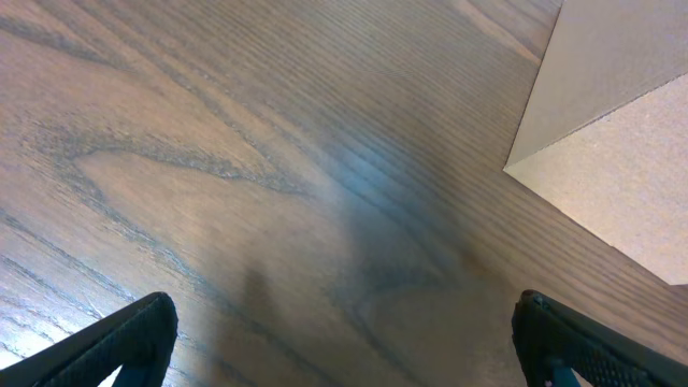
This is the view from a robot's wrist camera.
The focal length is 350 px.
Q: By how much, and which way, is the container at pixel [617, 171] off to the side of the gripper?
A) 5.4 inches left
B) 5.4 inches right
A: B)
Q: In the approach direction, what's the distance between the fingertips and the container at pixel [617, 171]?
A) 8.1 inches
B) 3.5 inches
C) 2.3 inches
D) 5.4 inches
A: B)
